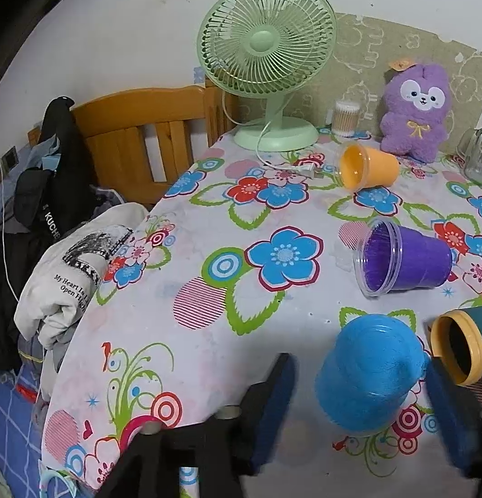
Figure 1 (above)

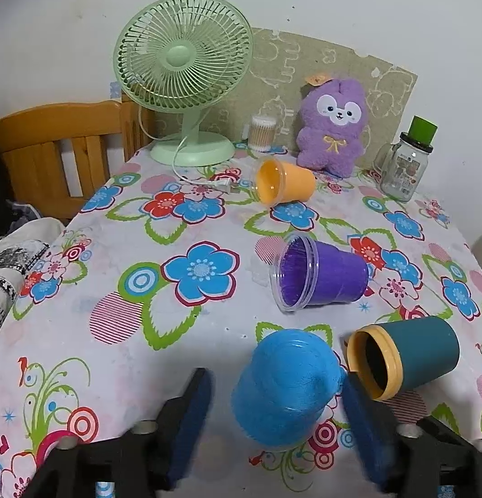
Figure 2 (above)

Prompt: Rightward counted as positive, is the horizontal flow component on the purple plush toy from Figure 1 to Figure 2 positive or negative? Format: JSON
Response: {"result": "negative"}

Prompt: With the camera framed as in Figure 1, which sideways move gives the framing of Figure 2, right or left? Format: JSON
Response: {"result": "right"}

